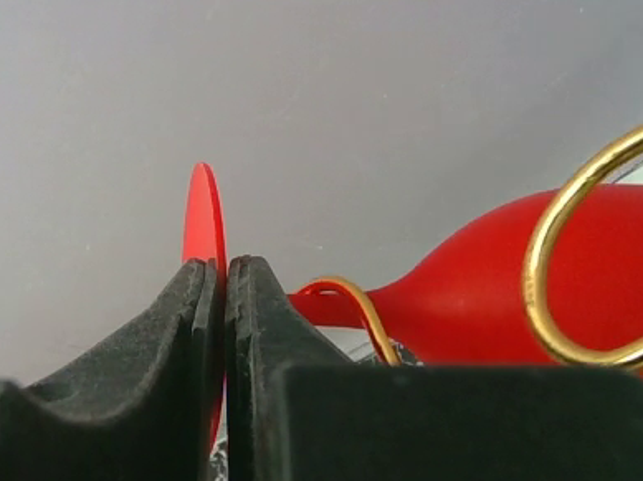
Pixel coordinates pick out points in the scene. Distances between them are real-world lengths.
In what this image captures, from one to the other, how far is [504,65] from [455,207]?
133 millimetres

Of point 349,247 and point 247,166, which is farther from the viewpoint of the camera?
point 349,247

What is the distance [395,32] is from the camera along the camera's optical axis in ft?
1.142

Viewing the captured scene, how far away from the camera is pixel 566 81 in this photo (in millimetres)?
402

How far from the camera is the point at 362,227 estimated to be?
49.6 centimetres

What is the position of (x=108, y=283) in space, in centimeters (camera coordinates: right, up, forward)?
(-17.1, -3.5, 51.1)

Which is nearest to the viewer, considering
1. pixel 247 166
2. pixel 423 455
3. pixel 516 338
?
pixel 423 455

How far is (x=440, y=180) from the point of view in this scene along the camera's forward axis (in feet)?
1.522

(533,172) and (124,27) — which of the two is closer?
(124,27)

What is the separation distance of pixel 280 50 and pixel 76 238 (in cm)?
21.6

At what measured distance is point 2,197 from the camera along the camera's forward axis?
404 millimetres

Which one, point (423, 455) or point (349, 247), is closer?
point (423, 455)

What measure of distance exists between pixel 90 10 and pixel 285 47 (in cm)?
10.3

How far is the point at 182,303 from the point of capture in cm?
11.3

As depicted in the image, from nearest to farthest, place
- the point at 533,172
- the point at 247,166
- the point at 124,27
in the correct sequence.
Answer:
the point at 124,27 → the point at 247,166 → the point at 533,172

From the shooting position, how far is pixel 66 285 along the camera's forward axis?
1.653 ft

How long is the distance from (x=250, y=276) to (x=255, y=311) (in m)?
0.023

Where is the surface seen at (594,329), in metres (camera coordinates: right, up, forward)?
(0.067, -0.022, 0.169)

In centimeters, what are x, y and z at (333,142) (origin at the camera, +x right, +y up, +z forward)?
(0.7, 6.2, 41.4)

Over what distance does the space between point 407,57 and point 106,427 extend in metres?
0.343

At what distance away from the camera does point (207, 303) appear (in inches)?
4.76

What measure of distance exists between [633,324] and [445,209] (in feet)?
1.070

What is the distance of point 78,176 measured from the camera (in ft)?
1.312
